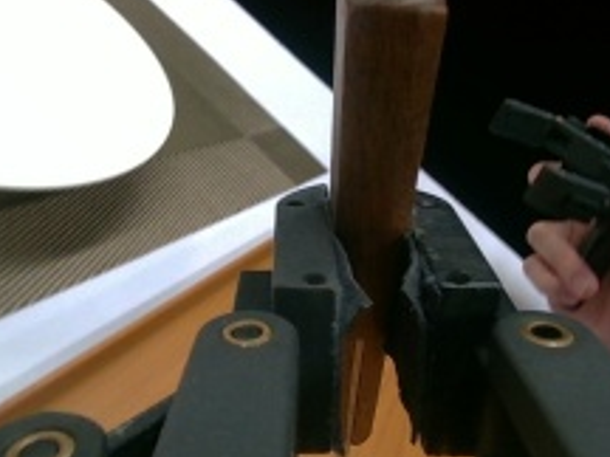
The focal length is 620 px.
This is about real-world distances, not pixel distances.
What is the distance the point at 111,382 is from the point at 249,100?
291mm

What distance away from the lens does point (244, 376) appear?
0.214 feet

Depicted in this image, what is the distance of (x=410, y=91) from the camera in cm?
8.3

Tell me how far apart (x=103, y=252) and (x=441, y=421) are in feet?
0.707

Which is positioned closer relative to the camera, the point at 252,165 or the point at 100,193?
the point at 100,193

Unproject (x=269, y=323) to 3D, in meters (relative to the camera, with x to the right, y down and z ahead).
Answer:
(-0.004, 0.012, 0.075)

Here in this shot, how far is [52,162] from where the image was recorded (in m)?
0.245

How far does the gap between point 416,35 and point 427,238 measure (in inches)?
1.21

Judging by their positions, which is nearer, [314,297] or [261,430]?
[261,430]

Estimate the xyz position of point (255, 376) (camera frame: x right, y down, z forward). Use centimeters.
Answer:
(-0.5, 1.6, 6.5)

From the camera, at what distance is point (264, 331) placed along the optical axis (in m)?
0.074

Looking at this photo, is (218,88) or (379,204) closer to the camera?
(379,204)

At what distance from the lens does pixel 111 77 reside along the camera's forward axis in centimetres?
32.1

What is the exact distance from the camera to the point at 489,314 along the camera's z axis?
0.079m

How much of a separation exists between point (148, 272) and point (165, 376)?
5.8cm

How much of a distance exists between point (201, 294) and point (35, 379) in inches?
3.25

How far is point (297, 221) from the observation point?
0.101 meters

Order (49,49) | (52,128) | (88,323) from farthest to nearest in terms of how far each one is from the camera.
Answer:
1. (49,49)
2. (52,128)
3. (88,323)

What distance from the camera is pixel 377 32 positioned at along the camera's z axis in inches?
3.08

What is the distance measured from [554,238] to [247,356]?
0.401 m

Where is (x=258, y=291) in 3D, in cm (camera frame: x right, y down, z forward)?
(-0.7, 1.0, 9.2)

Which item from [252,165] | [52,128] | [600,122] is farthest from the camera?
[600,122]

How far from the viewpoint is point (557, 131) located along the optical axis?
424 mm
